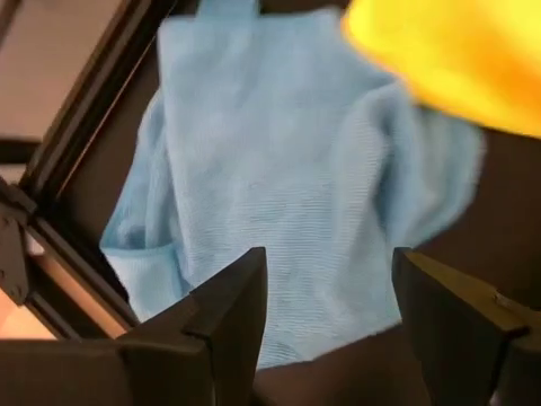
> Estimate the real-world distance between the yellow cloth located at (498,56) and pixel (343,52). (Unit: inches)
3.2 inches.
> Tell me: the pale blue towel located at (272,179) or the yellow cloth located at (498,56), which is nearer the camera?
The yellow cloth.
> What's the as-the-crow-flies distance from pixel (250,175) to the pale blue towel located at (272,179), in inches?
0.6 inches.
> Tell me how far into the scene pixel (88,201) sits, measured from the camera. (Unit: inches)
12.0 inches.
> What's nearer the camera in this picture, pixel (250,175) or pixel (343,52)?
Pixel (343,52).
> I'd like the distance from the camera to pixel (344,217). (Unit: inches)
8.5 inches.
